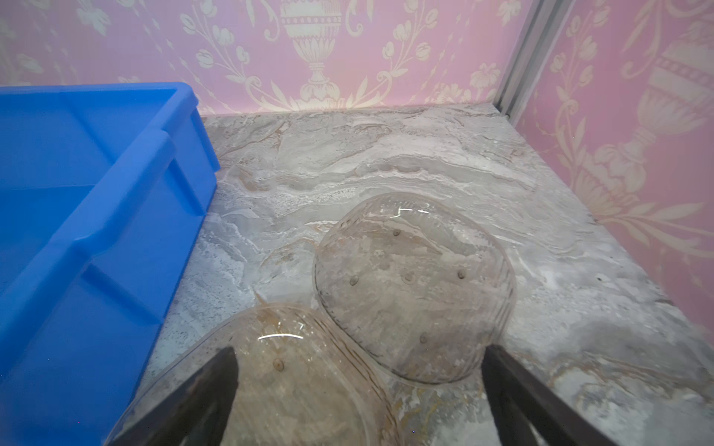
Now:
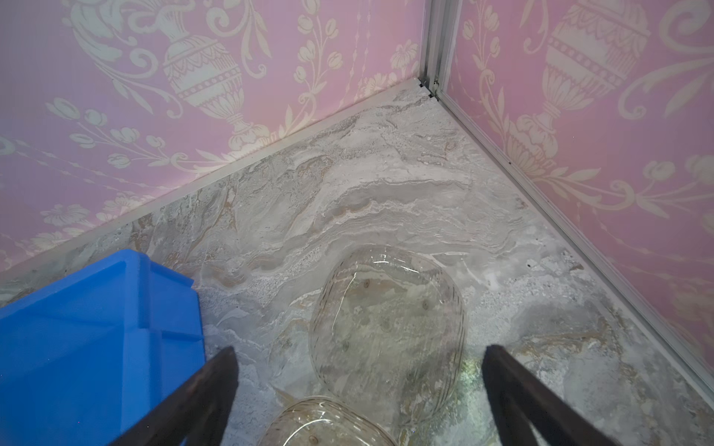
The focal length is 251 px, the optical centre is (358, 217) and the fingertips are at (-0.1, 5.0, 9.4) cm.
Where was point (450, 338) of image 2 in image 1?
[485, 318]
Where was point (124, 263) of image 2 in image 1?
[174, 90]
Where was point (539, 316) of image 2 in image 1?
[610, 336]
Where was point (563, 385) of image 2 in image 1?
[644, 432]
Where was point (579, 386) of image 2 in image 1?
[668, 443]
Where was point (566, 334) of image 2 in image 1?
[649, 369]
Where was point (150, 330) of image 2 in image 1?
[169, 137]
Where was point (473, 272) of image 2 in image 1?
[526, 263]
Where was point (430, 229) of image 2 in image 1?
[481, 210]
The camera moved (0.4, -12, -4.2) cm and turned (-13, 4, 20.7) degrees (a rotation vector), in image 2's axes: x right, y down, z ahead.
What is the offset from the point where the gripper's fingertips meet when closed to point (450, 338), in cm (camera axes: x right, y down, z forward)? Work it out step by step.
Match in image 1: (485, 318)
Lens distortion: small
With the camera's turn undone = (485, 318) rotated by (13, -4, -20.7) degrees = (475, 212)
Disparity in y = 212 - 338 = -126 px
Pixels from centre = 212 - 217 = -5 px
Depth = (focal length * move down - pixels from centre * move ahead) / disparity = (251 * (-12) - (-5) * (-4.2)) / (-126) = (-3012 - 21) / (-126) = -3033 / (-126) = 24.1 cm
Right of the camera: about 8.8 cm
Down from the camera: about 10.8 cm
From the fingertips = (right, down, depth) - fingertips = (8.8, 10.8, 24.1) - (-0.1, 5.0, 9.4) = (8.9, 5.8, 14.7) cm
Is that point where the fingertips would close? no
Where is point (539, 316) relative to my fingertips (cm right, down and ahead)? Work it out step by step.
Match in image 1: (610, 336)
Lens distortion: small
With the camera's turn undone = (610, 336) rotated by (13, -4, -20.7) degrees = (582, 186)
Disparity in y = 186 - 316 = -130 px
Pixels from centre = 186 - 217 = -31 px
Depth = (focal length * move down - pixels from centre * move ahead) / disparity = (251 * (-12) - (-31) * (-4.2)) / (-130) = (-3012 - 130.2) / (-130) = -3142.2 / (-130) = 24.2 cm
Right of the camera: about 17.4 cm
Down from the camera: about 9.0 cm
From the fingertips = (right, down, depth) - fingertips = (17.4, 9.0, 24.2) - (-0.1, 5.0, 9.4) = (17.5, 4.0, 14.8) cm
Is that point where the fingertips would close? no
